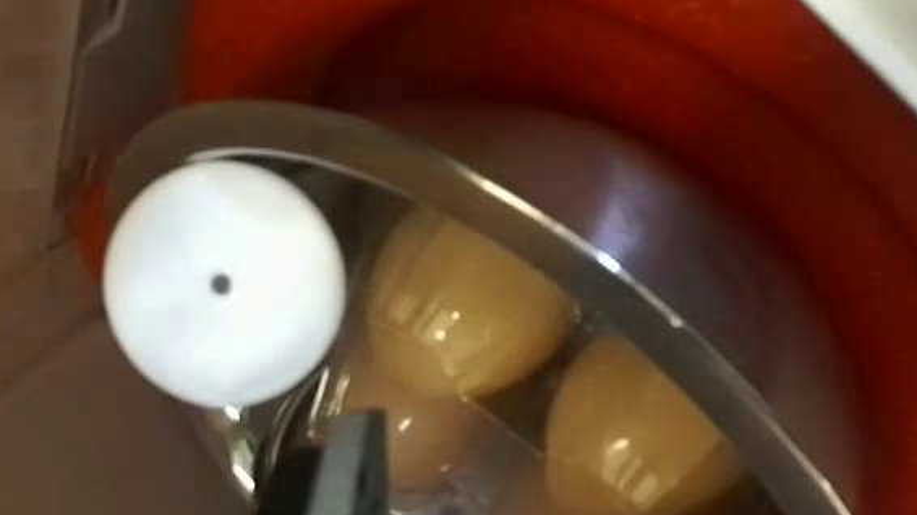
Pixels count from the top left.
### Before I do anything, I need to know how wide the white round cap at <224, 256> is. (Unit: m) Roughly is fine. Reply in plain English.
My estimate is 0.04 metres.

